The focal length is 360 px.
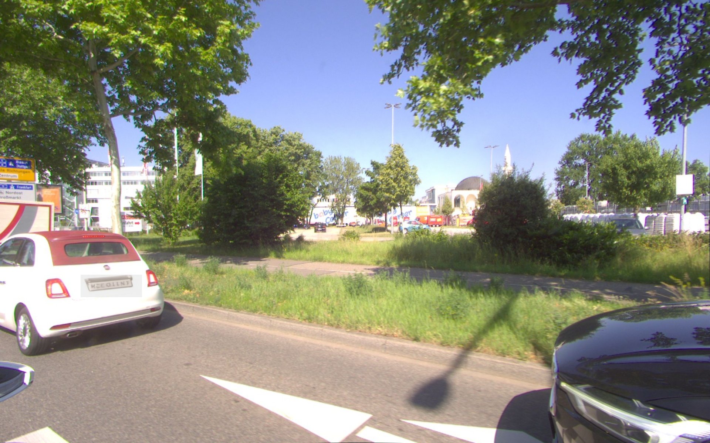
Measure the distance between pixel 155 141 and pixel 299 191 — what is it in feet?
24.2

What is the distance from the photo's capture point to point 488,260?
12700 millimetres

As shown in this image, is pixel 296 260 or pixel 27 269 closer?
pixel 27 269

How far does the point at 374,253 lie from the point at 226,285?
7.92 metres

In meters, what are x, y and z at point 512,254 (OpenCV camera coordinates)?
(5.49, 0.90, 12.72)

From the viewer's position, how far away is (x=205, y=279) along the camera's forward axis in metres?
9.29

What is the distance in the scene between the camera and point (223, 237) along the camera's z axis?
1942 centimetres

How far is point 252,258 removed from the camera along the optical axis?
16.6 m

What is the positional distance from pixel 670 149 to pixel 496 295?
30.9m

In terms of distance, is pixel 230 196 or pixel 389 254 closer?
pixel 389 254

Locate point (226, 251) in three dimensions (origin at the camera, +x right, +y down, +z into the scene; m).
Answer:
(-6.82, 1.17, 19.17)

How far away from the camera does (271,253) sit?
56.1 ft

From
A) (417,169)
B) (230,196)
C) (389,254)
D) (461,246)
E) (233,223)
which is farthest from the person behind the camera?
(417,169)

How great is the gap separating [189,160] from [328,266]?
57568 millimetres

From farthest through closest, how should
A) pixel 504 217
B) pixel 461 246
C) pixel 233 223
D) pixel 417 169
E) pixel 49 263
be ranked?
pixel 417 169 > pixel 233 223 > pixel 461 246 > pixel 504 217 > pixel 49 263

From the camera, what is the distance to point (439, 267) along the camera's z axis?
40.7 ft

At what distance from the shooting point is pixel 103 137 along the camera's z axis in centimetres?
2317

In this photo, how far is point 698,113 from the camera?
599 centimetres

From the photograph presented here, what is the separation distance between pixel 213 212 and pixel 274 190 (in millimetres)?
3313

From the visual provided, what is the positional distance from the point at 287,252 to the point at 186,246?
10286 millimetres

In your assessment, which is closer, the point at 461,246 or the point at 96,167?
the point at 461,246

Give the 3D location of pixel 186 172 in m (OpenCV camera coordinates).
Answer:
(-27.31, -8.74, 58.66)

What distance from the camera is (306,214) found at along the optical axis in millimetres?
19979
